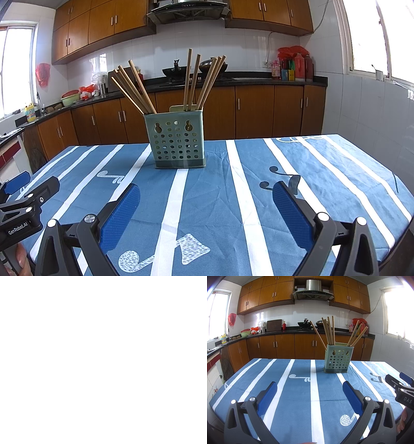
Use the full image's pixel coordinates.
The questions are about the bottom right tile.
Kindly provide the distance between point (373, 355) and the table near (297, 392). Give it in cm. 214.4
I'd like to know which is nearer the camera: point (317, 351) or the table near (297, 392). table near (297, 392)
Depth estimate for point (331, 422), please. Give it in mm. 158
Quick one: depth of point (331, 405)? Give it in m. 0.214
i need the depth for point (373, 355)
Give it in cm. 156.5
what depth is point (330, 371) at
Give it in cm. 39.2
